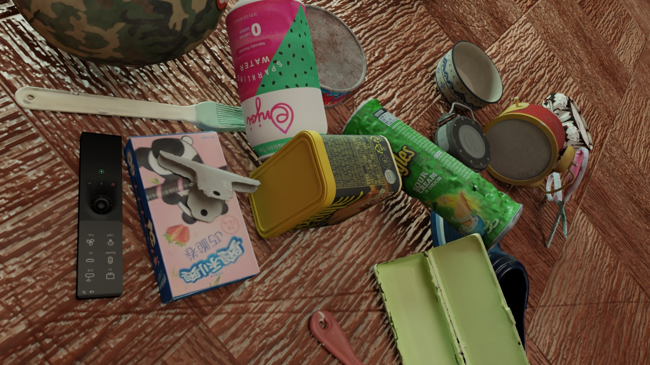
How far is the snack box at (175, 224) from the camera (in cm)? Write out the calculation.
Edges: (165, 134), (212, 289)
Real span across the view ≈ 15.4 cm
Span in pixels = √((212 − 165)² + (289 − 134)²) = 162 px
Focal length ≈ 470 px
Depth = focal length × real span / span in pixels = 470 × 15.4 / 162 = 44.7 cm
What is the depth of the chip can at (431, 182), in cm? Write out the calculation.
Edges: (350, 116), (508, 232)
Real span across the view ≈ 23.6 cm
Span in pixels = √((508 − 350)² + (232 − 116)²) = 196 px
Depth = focal length × real span / span in pixels = 470 × 23.6 / 196 = 56.6 cm
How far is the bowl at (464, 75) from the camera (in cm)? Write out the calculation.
Edges: (470, 42), (471, 108)
Real span across the view ≈ 10.9 cm
Span in pixels = √((471 − 470)² + (108 − 42)²) = 66 px
Depth = focal length × real span / span in pixels = 470 × 10.9 / 66 = 77.6 cm
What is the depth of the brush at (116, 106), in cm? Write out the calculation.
Edges: (14, 95), (244, 119)
Real span across the view ≈ 23.2 cm
Span in pixels = √((244 − 14)² + (119 − 95)²) = 231 px
Depth = focal length × real span / span in pixels = 470 × 23.2 / 231 = 47.2 cm
